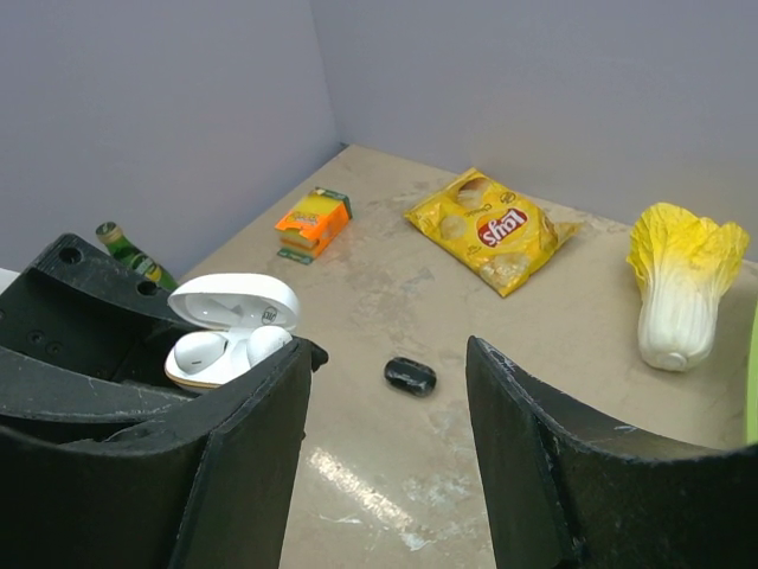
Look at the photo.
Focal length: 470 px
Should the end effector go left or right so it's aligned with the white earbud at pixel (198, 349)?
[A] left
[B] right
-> [A]
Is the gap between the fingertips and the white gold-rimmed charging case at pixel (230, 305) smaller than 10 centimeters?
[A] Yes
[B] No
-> [A]
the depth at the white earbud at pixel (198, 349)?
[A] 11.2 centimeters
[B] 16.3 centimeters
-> [B]
